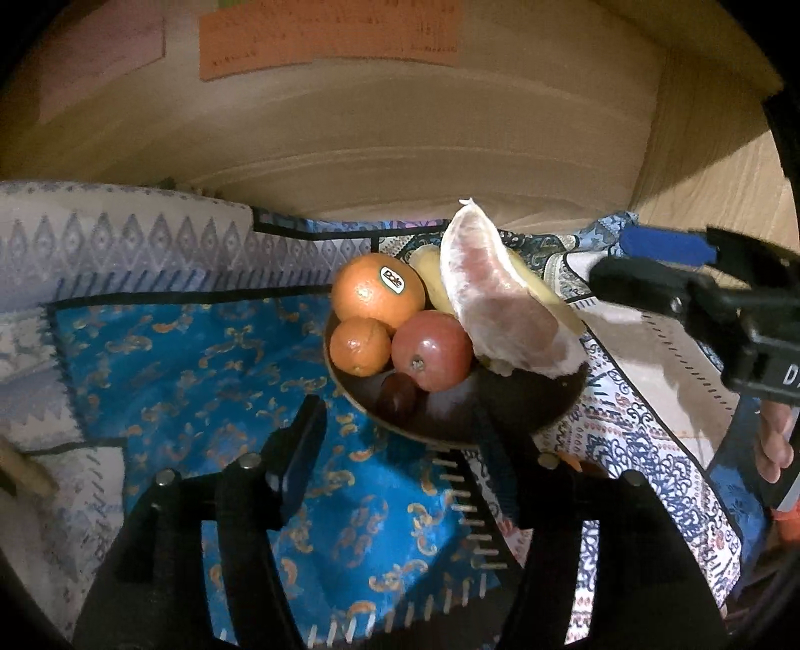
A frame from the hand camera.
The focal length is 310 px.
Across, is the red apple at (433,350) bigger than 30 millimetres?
Yes
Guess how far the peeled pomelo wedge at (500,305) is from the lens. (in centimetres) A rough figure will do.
Approximately 16 centimetres.
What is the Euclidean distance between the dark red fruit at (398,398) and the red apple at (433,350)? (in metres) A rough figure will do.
approx 0.03 metres
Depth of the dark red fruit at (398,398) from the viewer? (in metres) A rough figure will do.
About 0.16 metres from the camera.
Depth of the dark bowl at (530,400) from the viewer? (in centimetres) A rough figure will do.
Depth: 18 centimetres.
